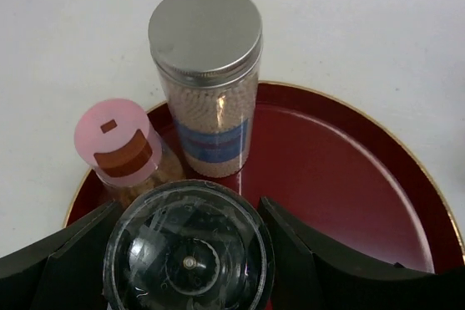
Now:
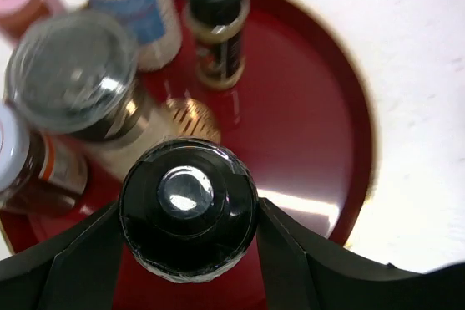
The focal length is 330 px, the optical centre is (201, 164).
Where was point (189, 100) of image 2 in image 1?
hidden
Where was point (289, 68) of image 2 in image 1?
[361, 182]
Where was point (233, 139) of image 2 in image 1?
hidden
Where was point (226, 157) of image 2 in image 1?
moved
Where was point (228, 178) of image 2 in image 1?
moved
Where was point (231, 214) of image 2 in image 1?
moved
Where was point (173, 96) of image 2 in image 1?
hidden
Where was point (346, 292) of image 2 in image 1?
on the gripper
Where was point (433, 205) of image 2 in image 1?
out of view
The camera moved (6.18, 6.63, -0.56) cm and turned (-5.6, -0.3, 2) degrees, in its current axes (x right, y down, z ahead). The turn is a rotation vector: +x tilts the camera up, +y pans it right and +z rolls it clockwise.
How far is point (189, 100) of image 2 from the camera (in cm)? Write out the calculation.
Match in image 1: hidden, so can't triangulate
Depth ≈ 28.3 cm
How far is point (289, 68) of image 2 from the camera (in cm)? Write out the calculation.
Match in image 1: (361, 182)
Lens distortion: small
Without the rotation = (361, 182) rotated by (5.6, 0.3, -2) degrees = (363, 144)
Shift in y = 144 - 68 = 76 px
Pixels from centre = 144 - 164 = -20 px
Depth = (focal length * move down - pixels from centre * move ahead) / shift = (330 * 6.63 - (-20) * (-0.56)) / 76 = (2187.9 - 11.2) / 76 = 2176.7 / 76 = 28.6 cm
